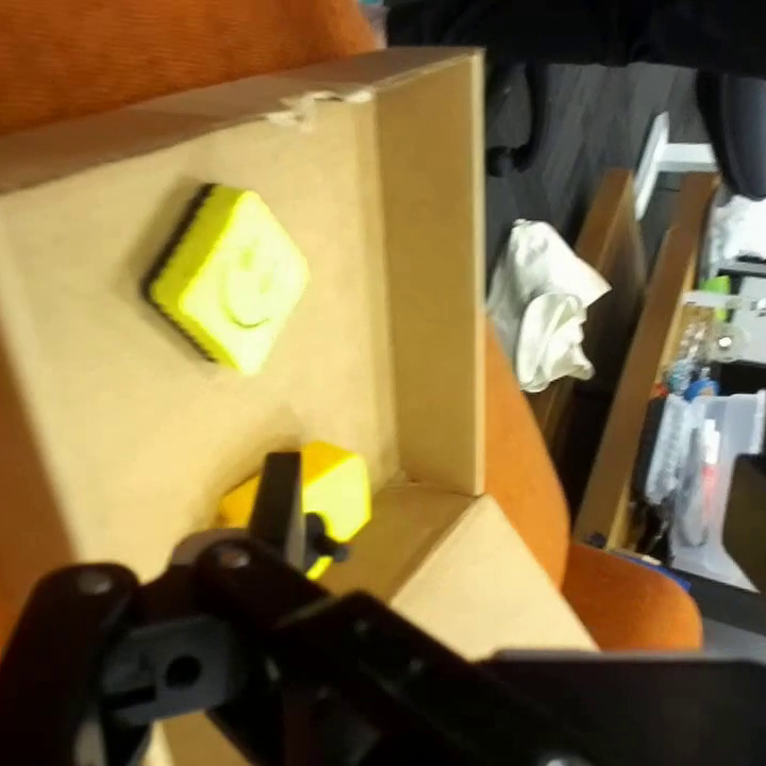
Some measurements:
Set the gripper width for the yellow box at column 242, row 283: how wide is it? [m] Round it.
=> 0.05 metres.
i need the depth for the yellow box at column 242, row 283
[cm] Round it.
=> 28 centimetres.
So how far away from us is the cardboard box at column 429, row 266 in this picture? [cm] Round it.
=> 39 centimetres.
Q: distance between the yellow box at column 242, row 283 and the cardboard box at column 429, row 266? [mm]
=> 130 millimetres.
